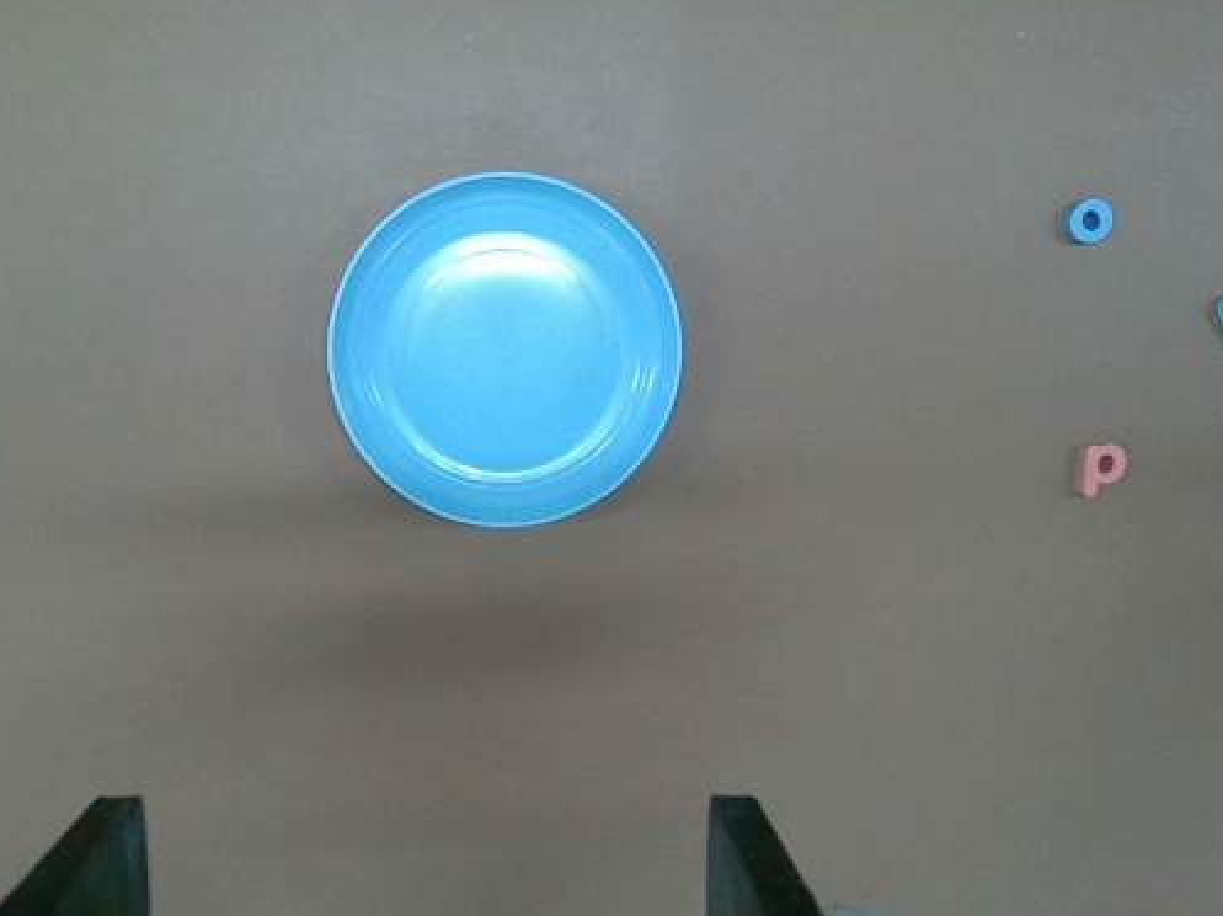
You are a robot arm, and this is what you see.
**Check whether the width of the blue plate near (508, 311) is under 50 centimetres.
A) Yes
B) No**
A) Yes

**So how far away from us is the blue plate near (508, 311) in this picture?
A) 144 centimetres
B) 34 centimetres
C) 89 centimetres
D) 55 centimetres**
D) 55 centimetres

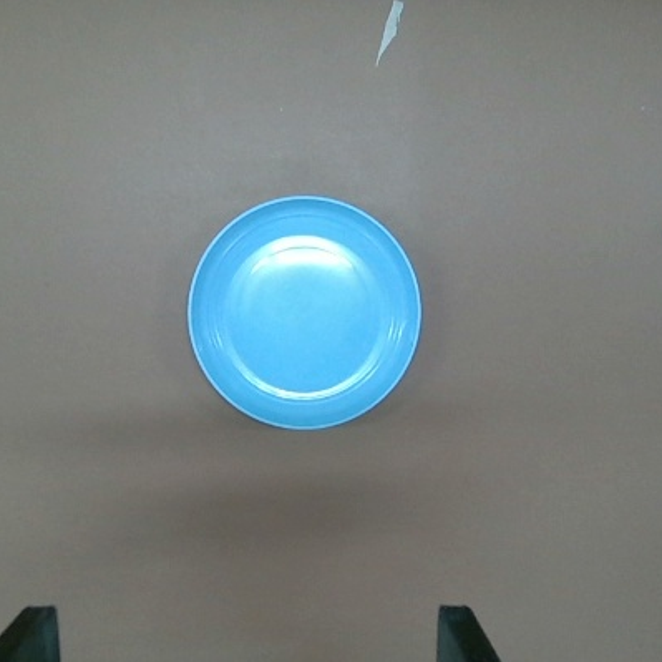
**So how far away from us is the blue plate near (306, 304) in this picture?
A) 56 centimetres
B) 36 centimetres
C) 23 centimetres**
A) 56 centimetres

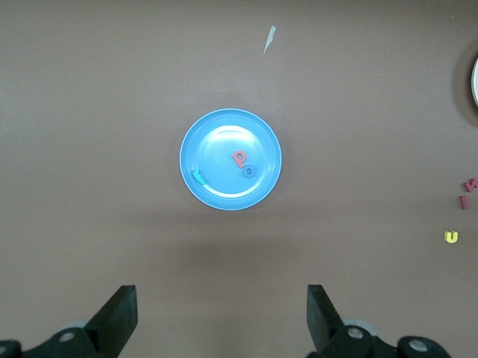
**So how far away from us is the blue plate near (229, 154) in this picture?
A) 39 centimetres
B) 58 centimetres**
B) 58 centimetres

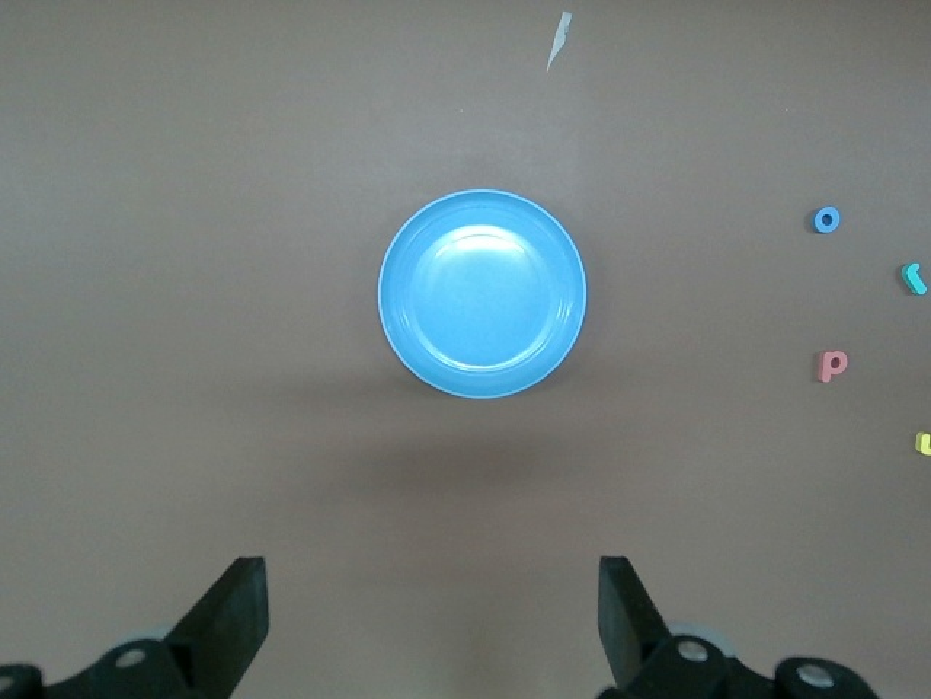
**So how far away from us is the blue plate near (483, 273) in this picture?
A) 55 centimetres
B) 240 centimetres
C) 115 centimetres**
A) 55 centimetres

